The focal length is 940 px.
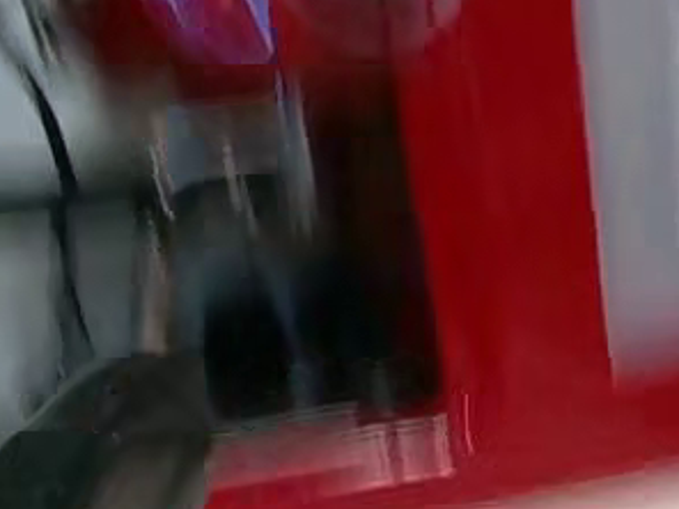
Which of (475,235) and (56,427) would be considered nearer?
(56,427)

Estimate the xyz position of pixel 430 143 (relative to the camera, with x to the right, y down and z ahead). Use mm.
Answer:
(34, -41, 348)

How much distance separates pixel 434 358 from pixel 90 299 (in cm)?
15.4

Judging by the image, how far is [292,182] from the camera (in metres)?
0.411

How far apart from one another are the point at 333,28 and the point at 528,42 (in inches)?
2.83

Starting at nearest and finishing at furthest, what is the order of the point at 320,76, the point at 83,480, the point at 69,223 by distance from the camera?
the point at 83,480, the point at 320,76, the point at 69,223

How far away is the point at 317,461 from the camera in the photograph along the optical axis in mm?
355

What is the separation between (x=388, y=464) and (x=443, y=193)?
0.348 feet

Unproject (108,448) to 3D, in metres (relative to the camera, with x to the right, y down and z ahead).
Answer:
(-0.018, 0.016, 0.076)

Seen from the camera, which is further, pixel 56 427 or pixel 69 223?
pixel 69 223

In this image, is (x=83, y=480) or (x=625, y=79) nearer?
(x=83, y=480)

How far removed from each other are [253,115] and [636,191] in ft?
0.493

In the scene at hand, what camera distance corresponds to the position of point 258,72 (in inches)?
13.39

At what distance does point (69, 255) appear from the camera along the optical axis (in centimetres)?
41.6

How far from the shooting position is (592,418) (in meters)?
0.360

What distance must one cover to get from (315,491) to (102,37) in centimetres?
18.6

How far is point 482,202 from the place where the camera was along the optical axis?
0.349 metres

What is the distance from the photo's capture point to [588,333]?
0.357 meters

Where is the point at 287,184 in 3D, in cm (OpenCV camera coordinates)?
(-2.2, -3.0, 41.2)

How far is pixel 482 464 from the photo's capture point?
0.357 metres

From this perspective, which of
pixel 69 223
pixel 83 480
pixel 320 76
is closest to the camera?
pixel 83 480

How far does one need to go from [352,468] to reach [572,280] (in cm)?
11.2

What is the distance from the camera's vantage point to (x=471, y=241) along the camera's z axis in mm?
351
